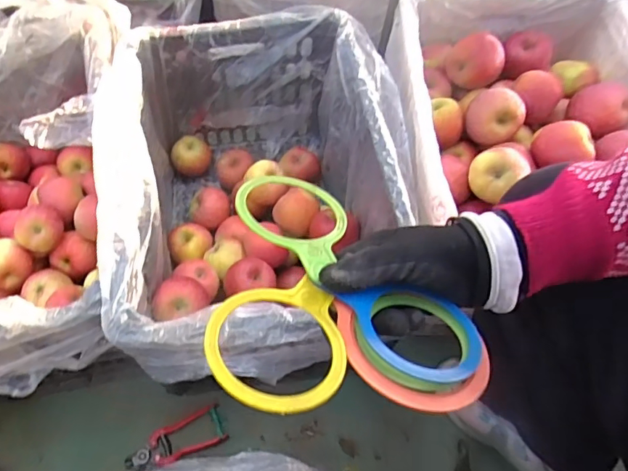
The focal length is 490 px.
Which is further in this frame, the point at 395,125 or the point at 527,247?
the point at 395,125

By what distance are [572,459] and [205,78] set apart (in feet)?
2.420

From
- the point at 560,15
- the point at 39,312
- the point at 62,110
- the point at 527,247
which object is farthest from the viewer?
the point at 560,15

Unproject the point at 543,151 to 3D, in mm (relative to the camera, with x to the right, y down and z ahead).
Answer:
(305, -114, 697)

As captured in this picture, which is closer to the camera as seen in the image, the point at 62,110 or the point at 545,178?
the point at 545,178

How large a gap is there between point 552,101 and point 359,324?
59.1 centimetres

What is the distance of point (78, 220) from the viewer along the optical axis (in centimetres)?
64.8

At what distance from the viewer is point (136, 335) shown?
1.592 ft

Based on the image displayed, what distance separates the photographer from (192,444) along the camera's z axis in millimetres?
711

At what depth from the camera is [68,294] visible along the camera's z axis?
0.600 meters

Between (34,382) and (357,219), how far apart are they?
0.484m

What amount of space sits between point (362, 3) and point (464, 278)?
66.4cm

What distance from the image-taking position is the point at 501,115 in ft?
2.369

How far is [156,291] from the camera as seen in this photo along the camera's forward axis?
62.6 centimetres

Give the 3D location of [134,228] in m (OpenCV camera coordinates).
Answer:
(-0.224, -0.009, 0.585)

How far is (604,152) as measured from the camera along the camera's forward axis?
72.7 cm

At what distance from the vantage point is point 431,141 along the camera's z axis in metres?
0.651

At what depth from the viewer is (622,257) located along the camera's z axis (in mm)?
377

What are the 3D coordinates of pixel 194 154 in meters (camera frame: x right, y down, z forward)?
(-0.218, -0.147, 0.865)

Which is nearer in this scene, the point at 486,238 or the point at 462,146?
the point at 486,238

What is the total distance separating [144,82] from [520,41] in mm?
605

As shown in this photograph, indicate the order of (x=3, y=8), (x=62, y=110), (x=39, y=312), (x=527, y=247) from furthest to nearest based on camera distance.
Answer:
1. (x=3, y=8)
2. (x=62, y=110)
3. (x=39, y=312)
4. (x=527, y=247)

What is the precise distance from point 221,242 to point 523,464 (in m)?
0.512
